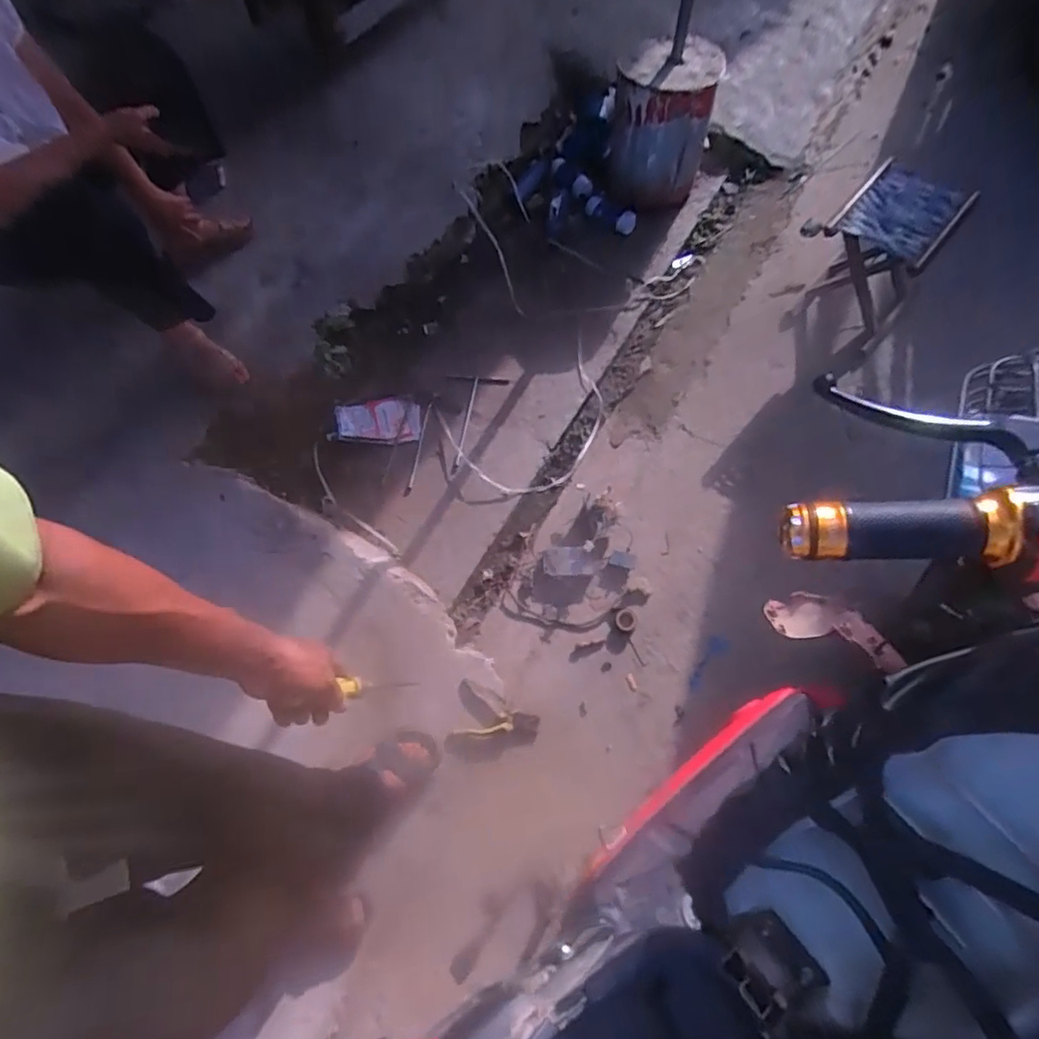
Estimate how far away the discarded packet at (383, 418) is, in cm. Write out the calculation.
Opposite edges: (334, 420), (421, 420)
Actual span ≈ 24.1 cm
Span in pixels = 421 - 334 = 87 px
Focal length ≈ 600 px
Depth = focal length × actual span / span in pixels = 600 × 24.1 / 87 = 166.2 cm
